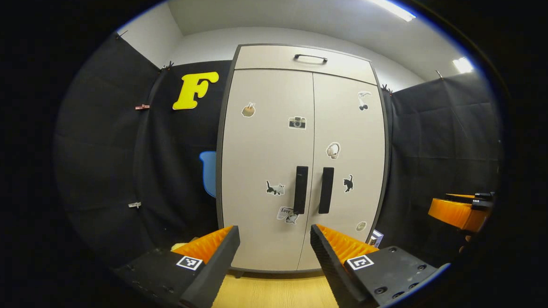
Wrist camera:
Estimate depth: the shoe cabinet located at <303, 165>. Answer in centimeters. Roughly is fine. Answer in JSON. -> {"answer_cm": 41}
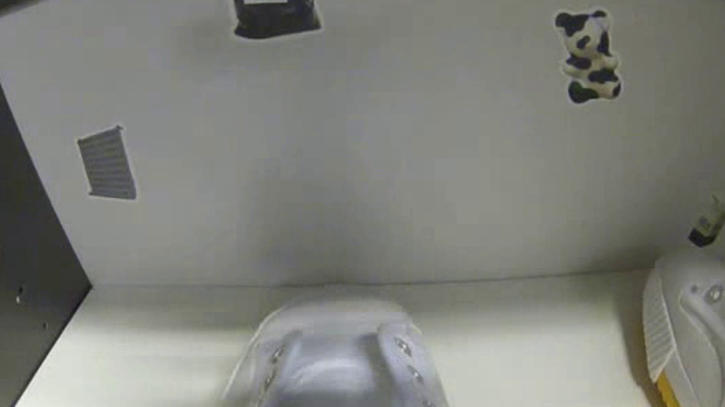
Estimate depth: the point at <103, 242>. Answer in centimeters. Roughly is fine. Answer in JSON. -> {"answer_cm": 23}
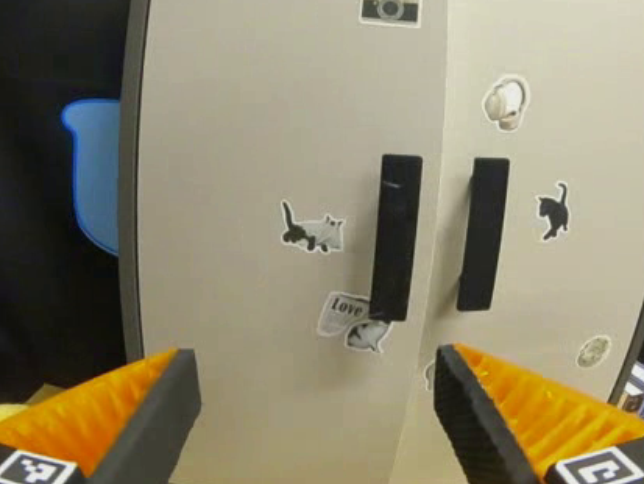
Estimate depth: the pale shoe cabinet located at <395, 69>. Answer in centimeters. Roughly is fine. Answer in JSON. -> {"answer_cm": 39}
